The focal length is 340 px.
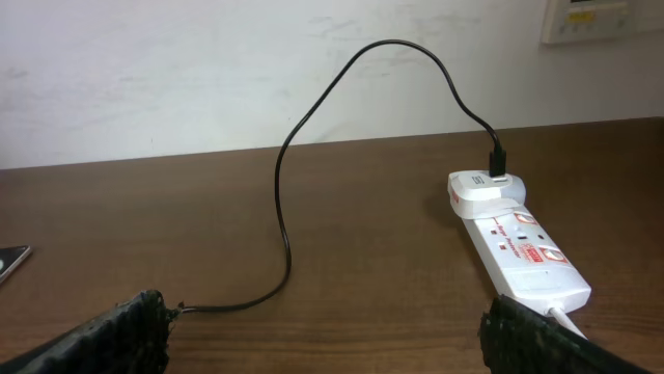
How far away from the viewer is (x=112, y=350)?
0.237 feet

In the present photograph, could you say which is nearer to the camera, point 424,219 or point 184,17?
point 424,219

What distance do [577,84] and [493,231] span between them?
413 mm

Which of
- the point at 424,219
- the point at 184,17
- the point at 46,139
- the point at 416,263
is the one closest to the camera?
the point at 416,263

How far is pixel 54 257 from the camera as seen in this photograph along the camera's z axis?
0.403 metres

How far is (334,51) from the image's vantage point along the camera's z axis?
54.6cm

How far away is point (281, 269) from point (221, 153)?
35.1 centimetres

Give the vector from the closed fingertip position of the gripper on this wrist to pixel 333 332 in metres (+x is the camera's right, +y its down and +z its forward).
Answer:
(0.004, 0.087, 0.183)

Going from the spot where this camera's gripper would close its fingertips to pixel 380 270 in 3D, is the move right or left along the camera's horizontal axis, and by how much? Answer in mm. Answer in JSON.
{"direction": "right", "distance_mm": 51}

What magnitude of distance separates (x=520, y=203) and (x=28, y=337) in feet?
1.596

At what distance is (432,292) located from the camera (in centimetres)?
30.5

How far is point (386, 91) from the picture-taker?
22.75 inches

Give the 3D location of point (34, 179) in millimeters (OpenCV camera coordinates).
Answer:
(-535, -12, 606)

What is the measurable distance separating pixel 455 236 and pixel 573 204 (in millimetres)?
158

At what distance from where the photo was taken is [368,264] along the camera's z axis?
342mm

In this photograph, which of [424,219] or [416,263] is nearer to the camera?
[416,263]

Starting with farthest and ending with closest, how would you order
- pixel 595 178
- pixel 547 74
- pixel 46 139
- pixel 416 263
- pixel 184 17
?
pixel 46 139, pixel 547 74, pixel 184 17, pixel 595 178, pixel 416 263

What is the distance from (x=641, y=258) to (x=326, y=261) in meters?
0.301

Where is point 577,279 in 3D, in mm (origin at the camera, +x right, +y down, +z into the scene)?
(202, 76, 271)

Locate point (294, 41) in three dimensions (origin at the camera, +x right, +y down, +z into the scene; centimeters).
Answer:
(-5.6, -23.2, 53.9)

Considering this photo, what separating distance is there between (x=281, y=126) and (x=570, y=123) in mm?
519

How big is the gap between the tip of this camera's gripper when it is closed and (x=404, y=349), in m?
0.198

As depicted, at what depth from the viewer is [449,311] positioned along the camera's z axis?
286 millimetres

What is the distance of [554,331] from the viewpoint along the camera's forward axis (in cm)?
7.0

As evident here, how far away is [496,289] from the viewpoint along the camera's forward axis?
0.300 metres

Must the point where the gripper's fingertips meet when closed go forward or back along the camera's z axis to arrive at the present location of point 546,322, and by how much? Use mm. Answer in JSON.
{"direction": "back", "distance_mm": 21}
